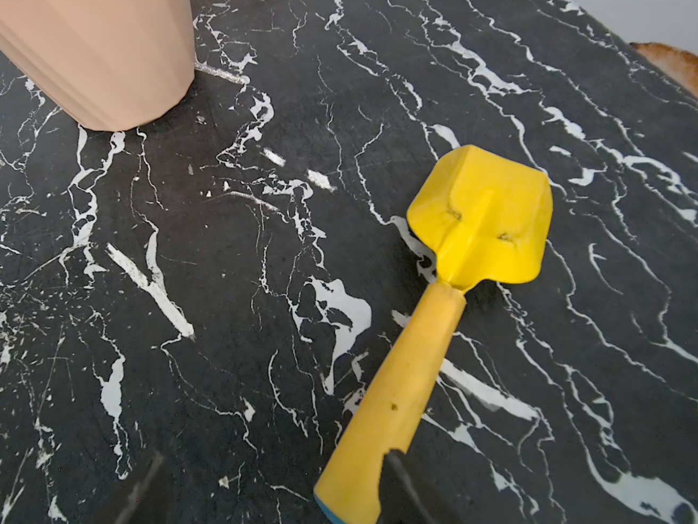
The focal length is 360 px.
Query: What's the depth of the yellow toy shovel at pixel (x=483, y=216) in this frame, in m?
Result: 0.192 m
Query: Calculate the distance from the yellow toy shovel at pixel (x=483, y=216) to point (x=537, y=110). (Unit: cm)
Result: 11.5 cm
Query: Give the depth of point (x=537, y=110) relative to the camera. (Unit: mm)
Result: 264 mm
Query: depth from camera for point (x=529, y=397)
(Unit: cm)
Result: 18.7 cm
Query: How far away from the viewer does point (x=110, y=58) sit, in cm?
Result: 18.1 cm
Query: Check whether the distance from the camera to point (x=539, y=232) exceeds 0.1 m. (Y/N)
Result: Y
